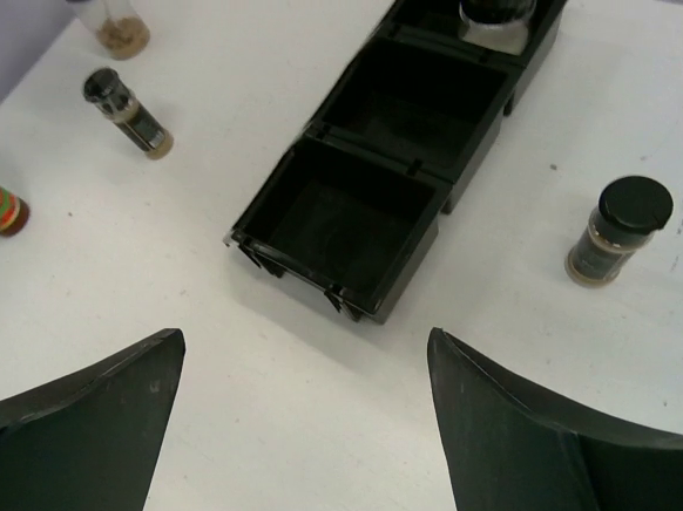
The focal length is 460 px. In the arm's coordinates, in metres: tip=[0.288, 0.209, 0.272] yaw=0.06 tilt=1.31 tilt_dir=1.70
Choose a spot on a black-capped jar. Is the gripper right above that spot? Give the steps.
Black-capped jar: pixel (635, 205)
Spot straight below the gripper: (392, 428)
Error right in the image: about 0.172 m
Error up in the image: about 0.119 m
Image right, in the arm's axes = (cos(yaw), sin(yaw)) = (cos(0.06), sin(0.06)) = (0.998, 0.060)
Image up, in the arm's axes = (-sin(yaw), cos(yaw)) = (-0.060, 0.998)
Move = error right * image right + error up * image up = 0.172 * (0.998, 0.060) + 0.119 * (-0.060, 0.998) = (0.165, 0.129) m
New position = tip + move = (0.288, 0.209) + (0.165, 0.129) = (0.453, 0.338) m
Distance to move = sqrt(0.165^2 + 0.129^2) = 0.209 m
Lined up (within 0.02 m)? 0.209 >= 0.02, so no
